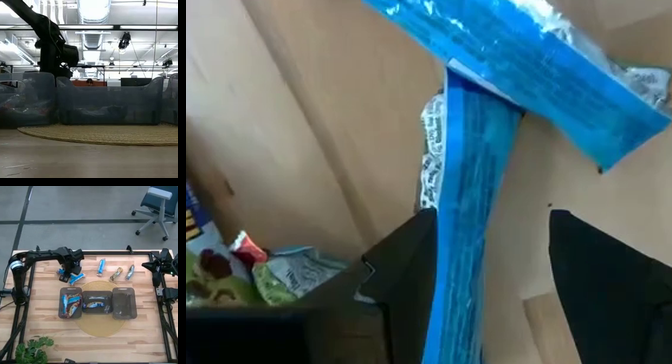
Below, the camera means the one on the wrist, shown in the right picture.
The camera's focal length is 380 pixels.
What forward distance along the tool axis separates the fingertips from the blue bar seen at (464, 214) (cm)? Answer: approximately 1.0 centimeters
